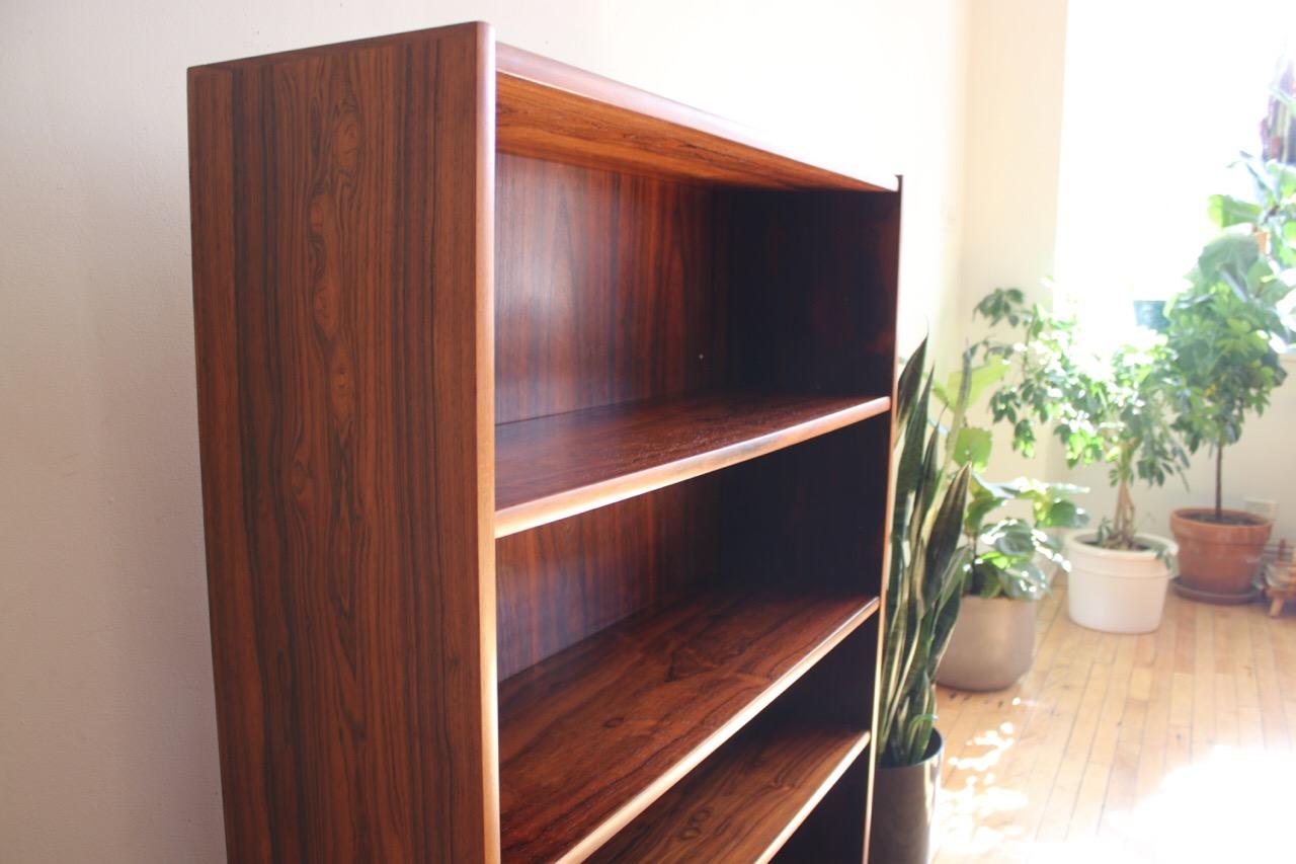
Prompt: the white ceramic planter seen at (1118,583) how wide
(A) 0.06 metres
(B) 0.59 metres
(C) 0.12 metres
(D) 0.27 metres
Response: (D) 0.27 metres

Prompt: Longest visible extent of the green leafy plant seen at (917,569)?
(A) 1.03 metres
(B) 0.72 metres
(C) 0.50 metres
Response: (B) 0.72 metres

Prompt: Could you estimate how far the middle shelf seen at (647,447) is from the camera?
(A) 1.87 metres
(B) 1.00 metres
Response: (A) 1.87 metres

